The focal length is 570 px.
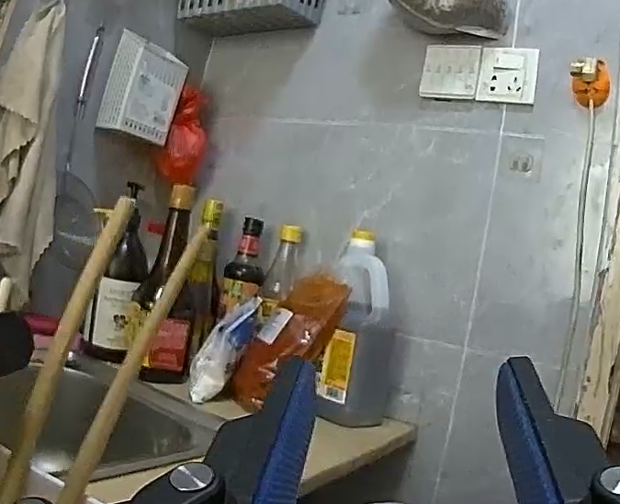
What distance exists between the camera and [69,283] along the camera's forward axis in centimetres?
84.8

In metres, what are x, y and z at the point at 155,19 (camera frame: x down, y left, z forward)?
(-0.404, 0.286, 0.921)

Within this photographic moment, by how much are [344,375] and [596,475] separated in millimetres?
641

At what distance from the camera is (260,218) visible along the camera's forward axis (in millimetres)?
929

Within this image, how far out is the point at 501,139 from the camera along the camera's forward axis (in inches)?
28.87

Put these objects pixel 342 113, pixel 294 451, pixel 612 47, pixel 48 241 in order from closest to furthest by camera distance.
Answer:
1. pixel 294 451
2. pixel 612 47
3. pixel 48 241
4. pixel 342 113

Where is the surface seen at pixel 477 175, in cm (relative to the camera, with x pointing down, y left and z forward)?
(-10.5, -22.8, 74.6)

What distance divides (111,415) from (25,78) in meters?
0.693

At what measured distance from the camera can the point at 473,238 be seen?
0.741 meters

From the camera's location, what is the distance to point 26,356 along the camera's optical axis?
0.169 m

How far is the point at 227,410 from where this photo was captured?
68.4 centimetres

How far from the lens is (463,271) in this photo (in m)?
0.743

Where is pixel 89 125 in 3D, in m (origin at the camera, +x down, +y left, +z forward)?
(-0.197, 0.362, 0.851)

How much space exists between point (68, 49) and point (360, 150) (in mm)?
490

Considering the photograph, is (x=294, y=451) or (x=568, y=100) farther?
(x=568, y=100)

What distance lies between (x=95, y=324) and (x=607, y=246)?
2.346 feet

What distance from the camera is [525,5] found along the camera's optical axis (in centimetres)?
73.0

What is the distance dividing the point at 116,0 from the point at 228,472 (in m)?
0.933

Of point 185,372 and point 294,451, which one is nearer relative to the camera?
point 294,451

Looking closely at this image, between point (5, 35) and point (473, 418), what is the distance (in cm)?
84.7

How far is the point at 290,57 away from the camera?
3.082 ft

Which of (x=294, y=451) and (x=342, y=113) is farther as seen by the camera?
(x=342, y=113)

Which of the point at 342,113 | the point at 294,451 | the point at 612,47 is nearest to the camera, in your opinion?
the point at 294,451
